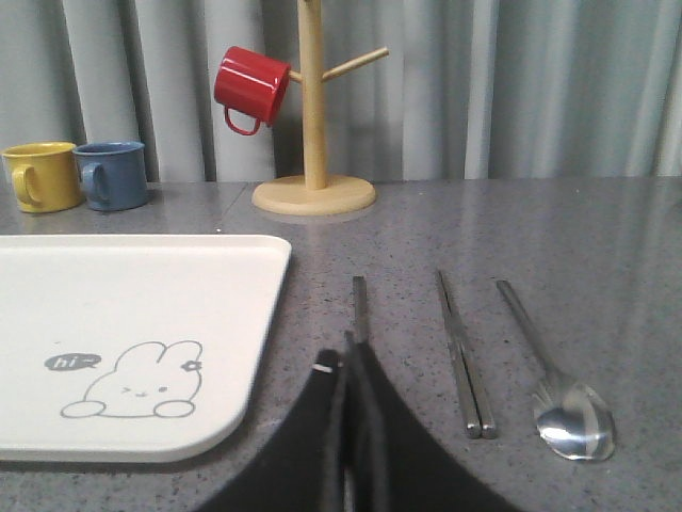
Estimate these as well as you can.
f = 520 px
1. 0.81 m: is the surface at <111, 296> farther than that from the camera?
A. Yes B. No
B.
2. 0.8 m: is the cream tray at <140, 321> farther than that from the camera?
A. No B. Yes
A.
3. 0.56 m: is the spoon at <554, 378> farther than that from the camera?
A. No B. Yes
A.
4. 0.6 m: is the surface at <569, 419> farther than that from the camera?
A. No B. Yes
A.
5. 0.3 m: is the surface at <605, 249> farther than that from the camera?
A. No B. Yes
B.
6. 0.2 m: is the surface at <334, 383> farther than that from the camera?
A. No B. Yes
A.
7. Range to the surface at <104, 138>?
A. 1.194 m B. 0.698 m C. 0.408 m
B.
